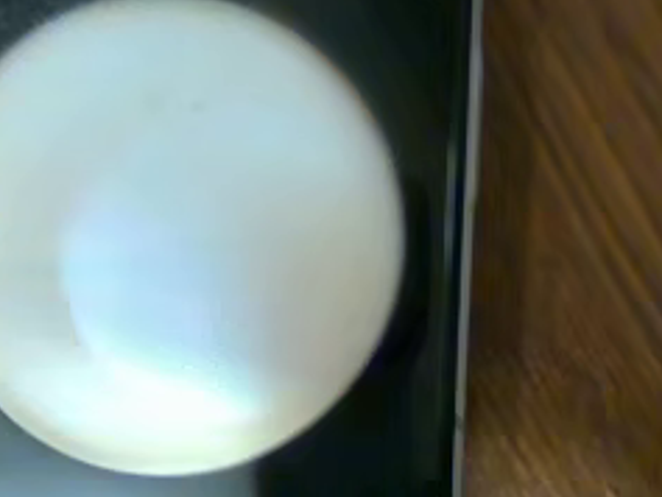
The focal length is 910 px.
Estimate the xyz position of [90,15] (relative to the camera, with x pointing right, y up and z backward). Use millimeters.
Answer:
(-30, 29, -111)

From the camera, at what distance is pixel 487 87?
4.72 inches

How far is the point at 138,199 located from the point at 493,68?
0.159ft

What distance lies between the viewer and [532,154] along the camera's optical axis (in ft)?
0.393

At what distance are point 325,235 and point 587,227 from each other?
0.113 feet

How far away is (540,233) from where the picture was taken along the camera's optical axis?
11.9cm

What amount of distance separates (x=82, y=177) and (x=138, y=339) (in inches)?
0.84

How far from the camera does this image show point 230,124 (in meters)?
0.112

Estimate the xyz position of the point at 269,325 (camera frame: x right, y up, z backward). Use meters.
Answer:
(-0.008, -0.009, -0.111)

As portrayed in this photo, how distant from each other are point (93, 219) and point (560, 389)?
0.207 ft

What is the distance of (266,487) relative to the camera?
0.110m

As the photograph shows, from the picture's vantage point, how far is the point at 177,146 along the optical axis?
11.1 centimetres

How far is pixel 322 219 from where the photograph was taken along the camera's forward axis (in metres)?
0.111

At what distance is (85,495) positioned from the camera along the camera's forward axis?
110mm

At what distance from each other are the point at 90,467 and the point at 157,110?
0.045 meters

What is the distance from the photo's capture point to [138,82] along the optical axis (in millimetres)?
111

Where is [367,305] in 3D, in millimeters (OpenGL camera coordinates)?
(4, -7, -111)
